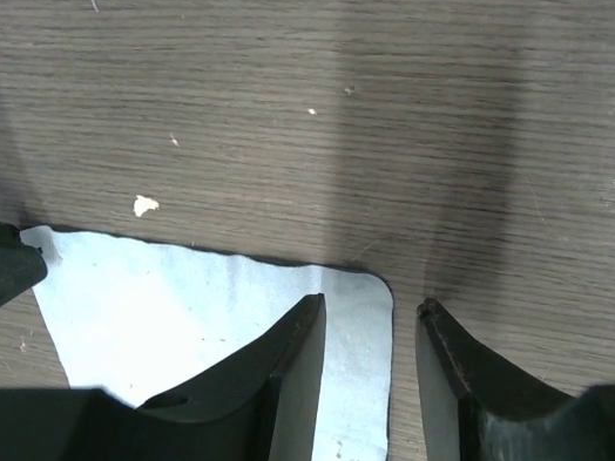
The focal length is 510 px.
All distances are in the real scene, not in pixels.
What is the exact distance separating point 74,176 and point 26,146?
1.8 cm

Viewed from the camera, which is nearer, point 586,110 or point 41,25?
point 586,110

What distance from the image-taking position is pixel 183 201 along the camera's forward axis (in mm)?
165

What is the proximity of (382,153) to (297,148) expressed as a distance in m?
0.02

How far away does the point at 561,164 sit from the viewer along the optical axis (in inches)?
4.66

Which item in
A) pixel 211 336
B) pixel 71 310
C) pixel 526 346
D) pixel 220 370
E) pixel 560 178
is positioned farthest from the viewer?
pixel 71 310

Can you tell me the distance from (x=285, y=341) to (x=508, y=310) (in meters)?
0.07

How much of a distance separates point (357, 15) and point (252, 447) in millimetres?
99

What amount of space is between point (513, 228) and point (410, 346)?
52 millimetres

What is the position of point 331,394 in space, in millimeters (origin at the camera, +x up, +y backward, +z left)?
(-59, -179, -9)

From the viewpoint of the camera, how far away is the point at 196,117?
0.15 m

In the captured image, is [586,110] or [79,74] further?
[79,74]

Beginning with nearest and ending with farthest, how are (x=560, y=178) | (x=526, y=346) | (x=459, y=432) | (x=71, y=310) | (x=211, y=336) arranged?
1. (x=459, y=432)
2. (x=560, y=178)
3. (x=526, y=346)
4. (x=211, y=336)
5. (x=71, y=310)

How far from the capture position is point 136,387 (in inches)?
8.48

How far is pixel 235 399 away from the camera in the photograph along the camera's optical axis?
0.248ft

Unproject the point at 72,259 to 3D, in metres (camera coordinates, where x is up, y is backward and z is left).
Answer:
(-0.011, -0.194, 0.083)

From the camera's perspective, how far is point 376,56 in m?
0.12

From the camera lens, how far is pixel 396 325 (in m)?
0.16

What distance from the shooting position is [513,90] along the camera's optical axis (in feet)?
0.38

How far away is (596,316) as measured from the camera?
131 millimetres

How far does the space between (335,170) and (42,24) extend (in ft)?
0.30

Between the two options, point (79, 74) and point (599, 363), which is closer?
point (599, 363)

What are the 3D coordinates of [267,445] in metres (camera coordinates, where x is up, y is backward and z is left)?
(-0.030, -0.072, 0.005)
